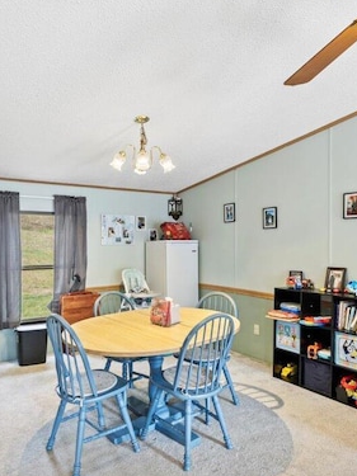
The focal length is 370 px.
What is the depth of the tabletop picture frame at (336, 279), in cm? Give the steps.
Endpoints: (335, 267), (335, 292)
Physical size ≈ 24.5 cm
Size in pixels = 292 − 267 = 25 px
Depth = focal length × physical size / size in pixels = 370 × 24.5 / 25 = 362.6 cm
